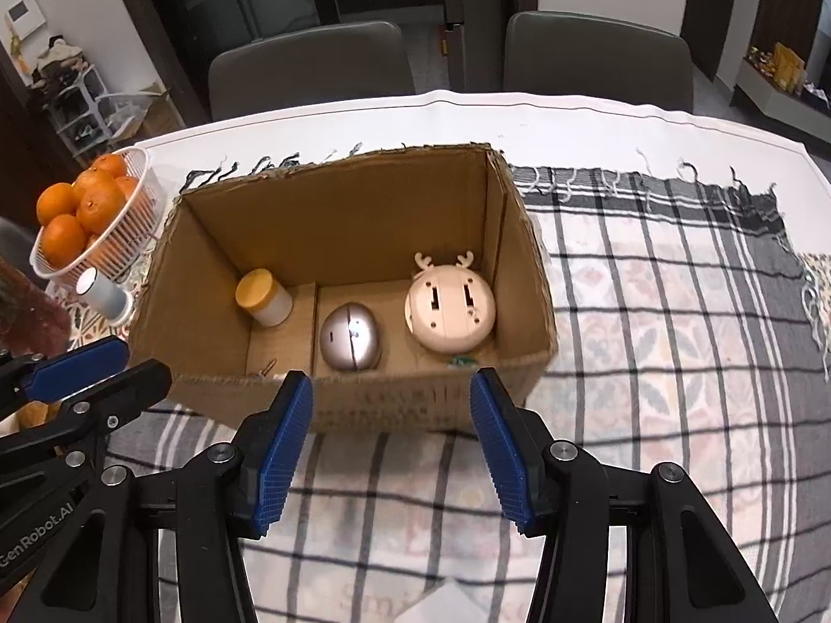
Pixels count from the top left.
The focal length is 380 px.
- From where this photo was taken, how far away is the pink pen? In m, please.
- I don't see the pink pen anywhere in the frame.
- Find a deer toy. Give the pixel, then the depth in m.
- [450, 313], 0.283m
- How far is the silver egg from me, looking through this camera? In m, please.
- The picture puts the silver egg at a depth of 0.300m.
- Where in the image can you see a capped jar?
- [263, 297]
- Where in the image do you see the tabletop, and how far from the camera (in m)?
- [619, 127], 0.451m
